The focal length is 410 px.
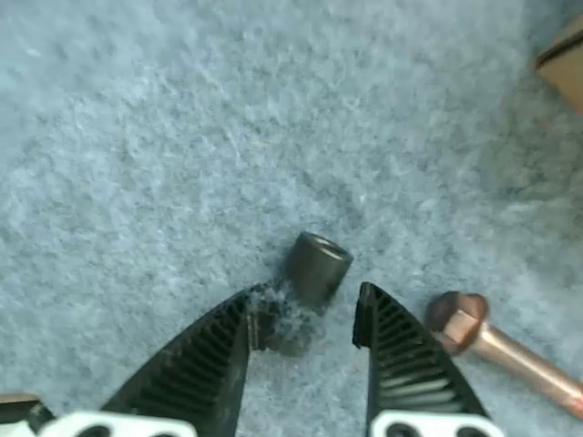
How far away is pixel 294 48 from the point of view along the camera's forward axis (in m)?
0.127

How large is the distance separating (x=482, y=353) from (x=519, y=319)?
0.72 inches

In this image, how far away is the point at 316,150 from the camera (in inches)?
5.09

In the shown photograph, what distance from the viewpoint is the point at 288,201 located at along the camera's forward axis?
0.431 ft

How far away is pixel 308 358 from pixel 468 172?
0.078 meters

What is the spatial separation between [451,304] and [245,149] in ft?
0.260

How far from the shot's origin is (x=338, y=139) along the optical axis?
5.06 inches

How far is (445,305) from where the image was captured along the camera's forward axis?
0.125 metres

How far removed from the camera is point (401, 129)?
12.7 cm

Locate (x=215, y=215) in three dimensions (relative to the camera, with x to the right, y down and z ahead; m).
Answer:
(-0.028, -0.001, 0.133)

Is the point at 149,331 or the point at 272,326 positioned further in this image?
the point at 149,331

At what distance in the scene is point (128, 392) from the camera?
0.265ft

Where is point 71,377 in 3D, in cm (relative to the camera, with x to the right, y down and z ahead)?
(-7.9, 5.5, 14.2)

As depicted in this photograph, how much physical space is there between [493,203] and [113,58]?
5.03 inches

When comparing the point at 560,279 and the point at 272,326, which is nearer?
the point at 272,326

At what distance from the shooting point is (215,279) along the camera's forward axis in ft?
0.444

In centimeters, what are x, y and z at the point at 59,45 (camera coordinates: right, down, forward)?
(-7.8, -5.6, 13.2)

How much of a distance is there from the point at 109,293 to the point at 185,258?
0.095 ft

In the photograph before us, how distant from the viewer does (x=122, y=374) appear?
0.141m

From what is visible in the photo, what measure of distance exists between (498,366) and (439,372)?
2.18 inches

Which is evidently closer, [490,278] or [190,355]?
[190,355]
